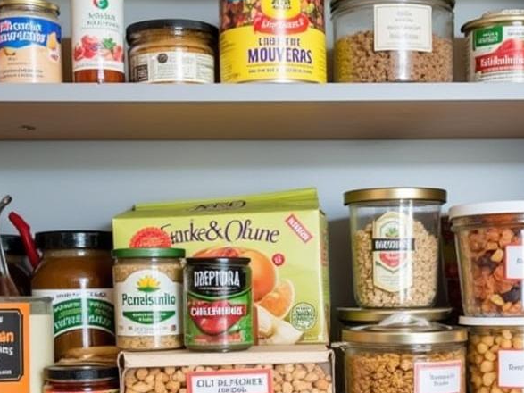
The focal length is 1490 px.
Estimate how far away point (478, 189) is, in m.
1.43
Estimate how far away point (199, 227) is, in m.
1.30
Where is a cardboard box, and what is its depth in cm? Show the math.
Pixel: (257, 238)
Edges: (135, 205), (328, 289)
Span in pixels = √((328 − 135)² + (289 − 205)²) = 210 px
Actual span ≈ 18.4 cm
Distance = focal length × actual span ÷ span in pixels = 1490 × 18.4 ÷ 210 = 130.6 cm
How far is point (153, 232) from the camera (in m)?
1.30
